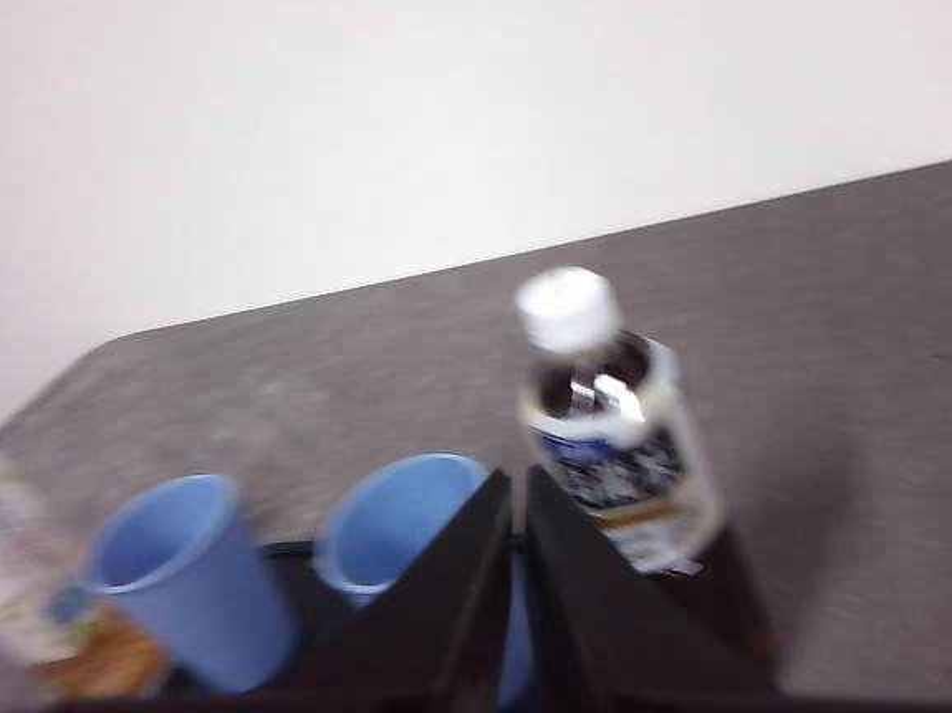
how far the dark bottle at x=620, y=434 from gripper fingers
About 0.129 m.

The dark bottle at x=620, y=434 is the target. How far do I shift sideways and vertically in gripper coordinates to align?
Right: 0.034 m and down: 0.055 m.

